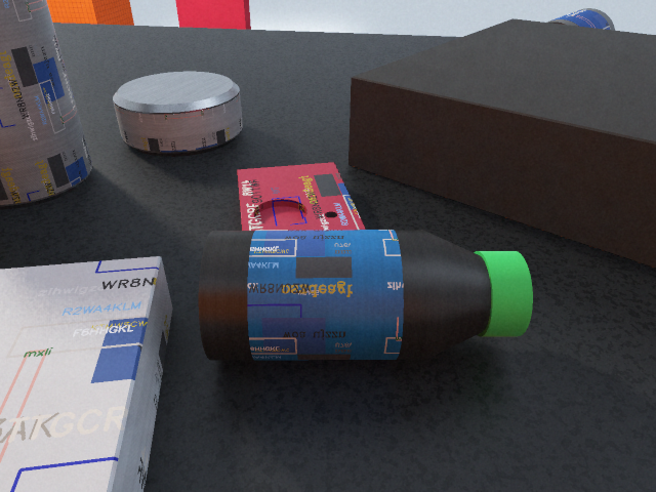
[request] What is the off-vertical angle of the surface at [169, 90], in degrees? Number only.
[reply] 90
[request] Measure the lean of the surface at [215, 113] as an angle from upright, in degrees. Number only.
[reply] 0
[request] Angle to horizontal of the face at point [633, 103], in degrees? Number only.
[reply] 0
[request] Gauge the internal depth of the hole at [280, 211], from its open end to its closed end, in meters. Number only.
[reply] 0.004
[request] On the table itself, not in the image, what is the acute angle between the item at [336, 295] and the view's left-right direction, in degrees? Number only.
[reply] 1
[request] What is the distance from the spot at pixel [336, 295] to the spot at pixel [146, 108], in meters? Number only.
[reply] 0.219
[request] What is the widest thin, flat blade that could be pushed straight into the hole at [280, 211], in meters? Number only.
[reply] 0.026
